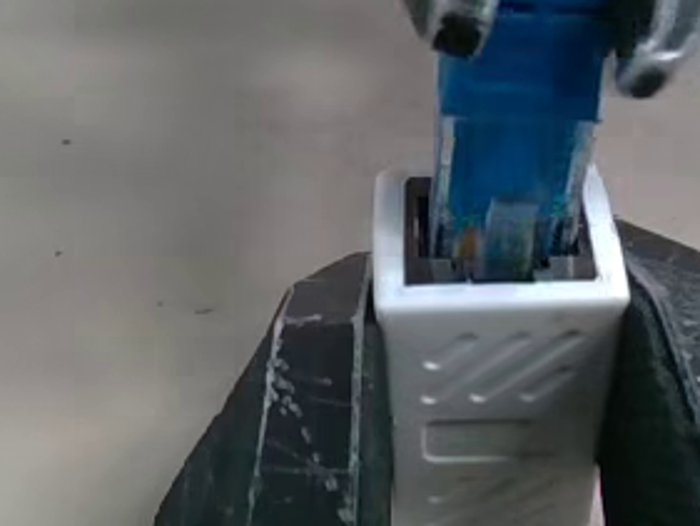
### What's the distance to the spot at column 576, row 228 from the camera position? No need to be exact.
3 inches

### Find the white coupler. Give the pixel, then the depth in inches. If it isn't there, say "NOT_FOUND".
column 494, row 392, 3 inches

